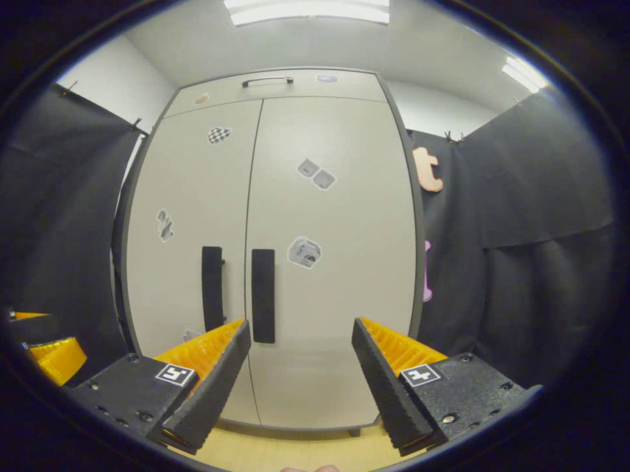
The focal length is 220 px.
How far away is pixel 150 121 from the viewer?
1.082 ft

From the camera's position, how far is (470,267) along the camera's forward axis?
0.73 m

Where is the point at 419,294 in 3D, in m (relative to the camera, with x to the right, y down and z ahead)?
(0.150, 0.093, 0.262)

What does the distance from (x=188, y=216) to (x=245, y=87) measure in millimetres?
323

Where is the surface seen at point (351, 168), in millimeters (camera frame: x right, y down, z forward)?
(53, -109, 284)

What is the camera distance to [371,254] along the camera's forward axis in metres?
0.27

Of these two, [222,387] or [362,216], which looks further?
[362,216]

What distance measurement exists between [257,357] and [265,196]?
26.5 cm

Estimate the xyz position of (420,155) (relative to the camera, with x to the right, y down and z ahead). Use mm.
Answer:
(496, -423, 829)

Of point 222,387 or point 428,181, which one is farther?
point 428,181

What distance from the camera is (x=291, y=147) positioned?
28.9 centimetres

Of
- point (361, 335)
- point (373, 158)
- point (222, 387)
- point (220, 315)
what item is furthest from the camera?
point (373, 158)

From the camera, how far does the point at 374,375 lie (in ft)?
0.28

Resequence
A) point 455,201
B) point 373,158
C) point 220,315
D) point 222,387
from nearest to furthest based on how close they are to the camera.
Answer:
point 222,387 → point 220,315 → point 373,158 → point 455,201

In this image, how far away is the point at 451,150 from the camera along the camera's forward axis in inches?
33.02

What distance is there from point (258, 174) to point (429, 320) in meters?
0.87

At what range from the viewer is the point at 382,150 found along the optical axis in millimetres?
289

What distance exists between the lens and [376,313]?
0.26 meters

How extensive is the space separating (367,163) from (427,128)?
962 mm

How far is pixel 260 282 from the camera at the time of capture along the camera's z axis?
9.44 inches

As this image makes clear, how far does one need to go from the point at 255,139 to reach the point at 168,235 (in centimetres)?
21.9

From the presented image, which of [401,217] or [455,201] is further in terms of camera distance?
[455,201]

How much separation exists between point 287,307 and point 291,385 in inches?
6.22
